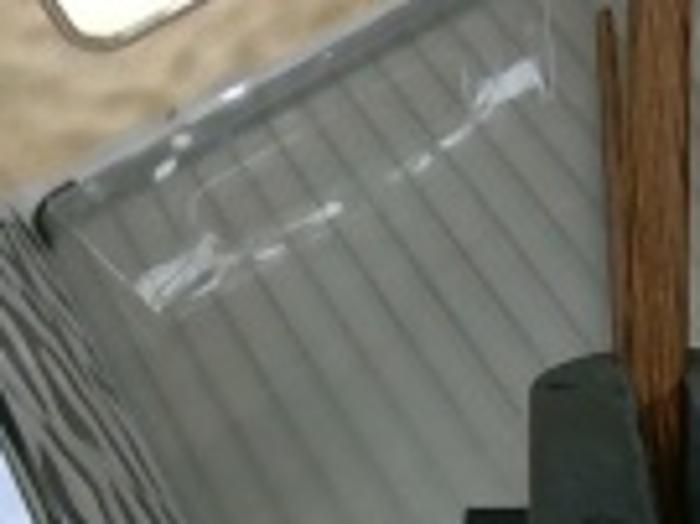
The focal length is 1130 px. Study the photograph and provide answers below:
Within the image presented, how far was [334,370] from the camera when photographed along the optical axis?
0.244 m

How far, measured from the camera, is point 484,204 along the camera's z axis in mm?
255

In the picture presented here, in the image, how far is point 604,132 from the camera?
0.253m

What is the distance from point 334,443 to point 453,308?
3.8 centimetres

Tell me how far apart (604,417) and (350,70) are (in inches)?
8.27

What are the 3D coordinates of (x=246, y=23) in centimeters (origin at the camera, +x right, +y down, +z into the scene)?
(-2.2, -5.5, 27.7)

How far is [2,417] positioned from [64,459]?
17 millimetres

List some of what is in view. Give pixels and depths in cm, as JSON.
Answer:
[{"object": "wooden chopstick", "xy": [655, 59], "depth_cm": 8.7}]

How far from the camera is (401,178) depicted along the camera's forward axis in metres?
0.265

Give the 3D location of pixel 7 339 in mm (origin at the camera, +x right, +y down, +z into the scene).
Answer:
(-54, 13, 195)

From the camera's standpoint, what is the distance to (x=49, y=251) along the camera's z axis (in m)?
0.279

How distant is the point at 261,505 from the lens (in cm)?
23.2

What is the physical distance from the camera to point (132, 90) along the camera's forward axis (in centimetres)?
28.0

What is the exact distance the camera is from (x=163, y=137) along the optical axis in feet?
0.944
